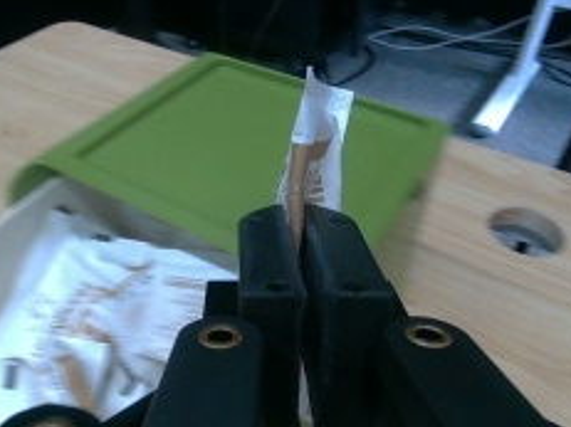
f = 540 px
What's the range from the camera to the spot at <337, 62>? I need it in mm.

1865 millimeters

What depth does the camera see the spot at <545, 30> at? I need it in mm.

1650 millimeters

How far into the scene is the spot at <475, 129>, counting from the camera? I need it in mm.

1549 millimeters

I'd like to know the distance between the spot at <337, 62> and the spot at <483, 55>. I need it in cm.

49.9 centimeters

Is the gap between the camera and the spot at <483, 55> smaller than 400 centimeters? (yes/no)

yes

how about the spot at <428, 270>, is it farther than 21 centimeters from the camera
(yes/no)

yes

